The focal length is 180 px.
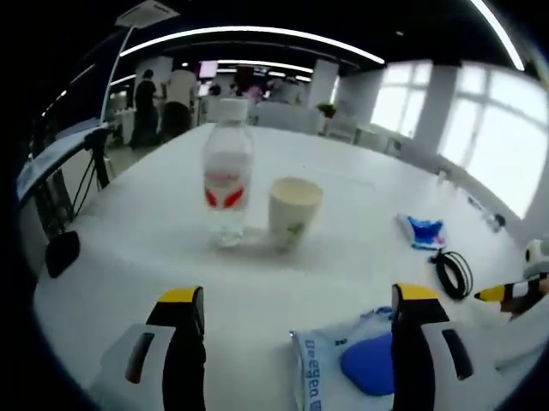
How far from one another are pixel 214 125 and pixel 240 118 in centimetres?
89.8

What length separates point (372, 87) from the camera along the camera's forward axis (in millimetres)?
3568

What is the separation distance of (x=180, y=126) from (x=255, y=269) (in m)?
2.681

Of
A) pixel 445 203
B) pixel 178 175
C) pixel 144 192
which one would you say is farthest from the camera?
pixel 445 203

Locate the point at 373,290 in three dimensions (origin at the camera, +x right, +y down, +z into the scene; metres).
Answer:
(0.108, 0.107, 0.210)

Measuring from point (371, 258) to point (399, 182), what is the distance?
0.515 meters

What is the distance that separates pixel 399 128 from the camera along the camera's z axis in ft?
9.352

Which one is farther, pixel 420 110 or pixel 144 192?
pixel 420 110

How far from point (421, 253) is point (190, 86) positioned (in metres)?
2.745

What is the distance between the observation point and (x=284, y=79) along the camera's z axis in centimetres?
209.0

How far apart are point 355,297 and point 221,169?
21.1cm

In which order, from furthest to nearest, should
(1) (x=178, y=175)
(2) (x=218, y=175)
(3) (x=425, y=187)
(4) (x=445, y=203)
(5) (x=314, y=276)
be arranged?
(3) (x=425, y=187) → (4) (x=445, y=203) → (1) (x=178, y=175) → (5) (x=314, y=276) → (2) (x=218, y=175)

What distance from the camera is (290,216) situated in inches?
8.05

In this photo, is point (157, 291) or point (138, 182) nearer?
point (157, 291)

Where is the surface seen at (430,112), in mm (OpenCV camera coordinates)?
(2270, -1622, 2032)

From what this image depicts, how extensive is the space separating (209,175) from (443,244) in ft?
1.624

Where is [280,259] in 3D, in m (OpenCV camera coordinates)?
(-0.015, 0.064, 0.231)

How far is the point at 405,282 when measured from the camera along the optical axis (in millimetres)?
227

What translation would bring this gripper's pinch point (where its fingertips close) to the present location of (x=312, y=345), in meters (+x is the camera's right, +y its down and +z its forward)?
(0.020, 0.069, 0.004)

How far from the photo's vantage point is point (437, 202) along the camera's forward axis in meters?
0.583

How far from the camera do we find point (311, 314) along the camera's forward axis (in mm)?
174

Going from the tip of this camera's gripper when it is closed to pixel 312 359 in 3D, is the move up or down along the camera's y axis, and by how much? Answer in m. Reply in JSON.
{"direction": "down", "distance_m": 0.076}

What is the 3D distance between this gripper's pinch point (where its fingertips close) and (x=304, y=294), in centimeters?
8.5

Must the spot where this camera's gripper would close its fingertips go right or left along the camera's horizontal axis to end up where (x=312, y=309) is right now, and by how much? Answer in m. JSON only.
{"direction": "right", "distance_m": 0.025}

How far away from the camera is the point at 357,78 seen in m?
4.191

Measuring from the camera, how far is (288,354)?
0.132 m

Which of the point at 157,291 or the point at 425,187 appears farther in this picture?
the point at 425,187
